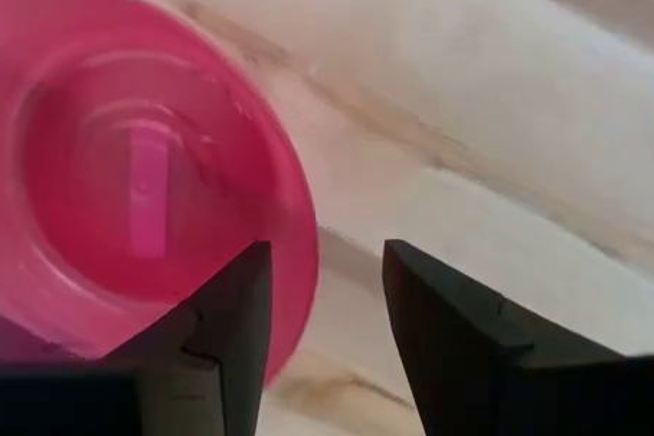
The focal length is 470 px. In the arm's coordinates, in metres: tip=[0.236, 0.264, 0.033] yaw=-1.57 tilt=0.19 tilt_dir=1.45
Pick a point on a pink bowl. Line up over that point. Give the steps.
Pink bowl: at (71, 164)
Where the gripper would land: (351, 186)
Gap right in the picture: about -0.096 m
Gap up in the picture: about 0.006 m
Picture right, in the arm's axes = (cos(yaw), sin(yaw)) = (cos(-1.57), sin(-1.57)) = (0.001, -1.000)
Picture up, in the arm's axes = (-sin(yaw), cos(yaw)) = (1.000, 0.001)
Move = gap right * picture right + gap up * picture up = -0.096 * (0.001, -1.000) + 0.006 * (1.000, 0.001) = (0.006, 0.096) m
Target = tip + move = (0.236, 0.264) + (0.006, 0.096) = (0.242, 0.360) m
Length of the move = sqrt(0.006^2 + 0.096^2) = 0.096 m
Already lined up (within 0.02 m)? 0.096 >= 0.02, so no
